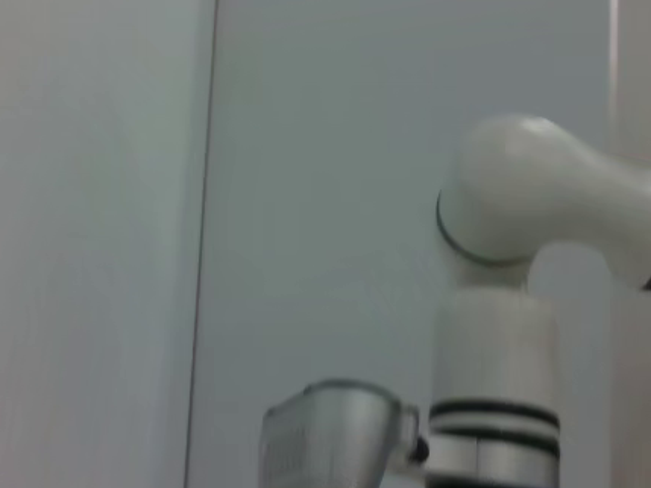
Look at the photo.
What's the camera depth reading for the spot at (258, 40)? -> 95.6 cm from the camera.
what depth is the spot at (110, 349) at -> Looks like 77.1 cm.
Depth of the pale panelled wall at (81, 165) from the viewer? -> The depth is 72.7 cm.
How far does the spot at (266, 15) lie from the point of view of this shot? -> It's about 95.8 cm away.
